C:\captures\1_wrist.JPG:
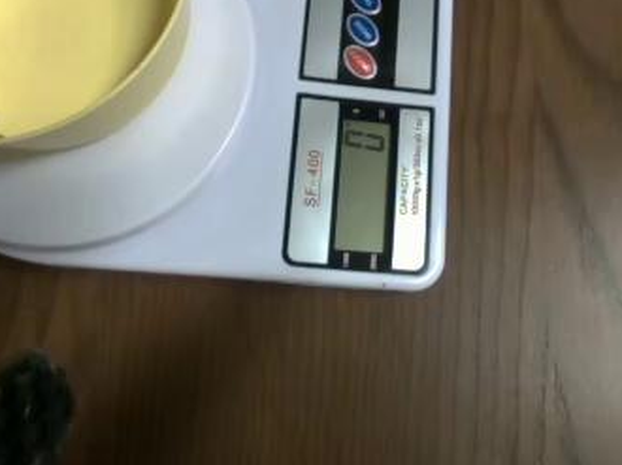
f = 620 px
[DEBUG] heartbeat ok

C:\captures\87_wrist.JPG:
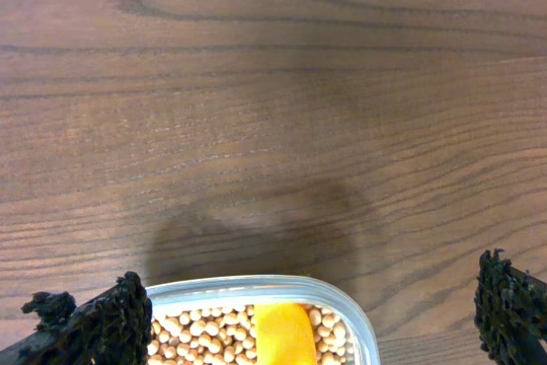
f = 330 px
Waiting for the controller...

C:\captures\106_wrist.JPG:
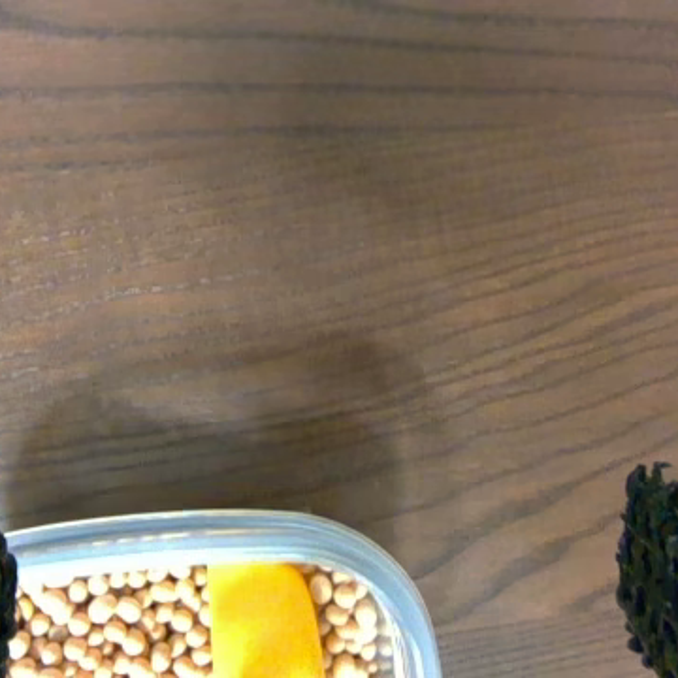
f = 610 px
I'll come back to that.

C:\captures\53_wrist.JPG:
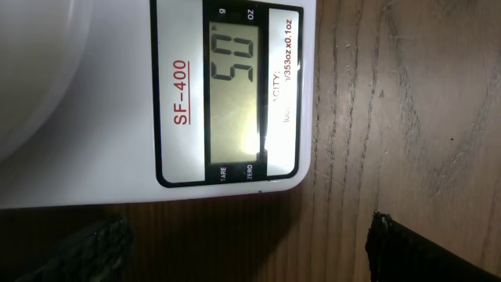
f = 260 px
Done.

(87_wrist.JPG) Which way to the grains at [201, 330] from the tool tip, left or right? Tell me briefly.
From what I can see, left.
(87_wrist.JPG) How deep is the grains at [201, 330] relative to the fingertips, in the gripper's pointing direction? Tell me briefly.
Around 0.052m to go.
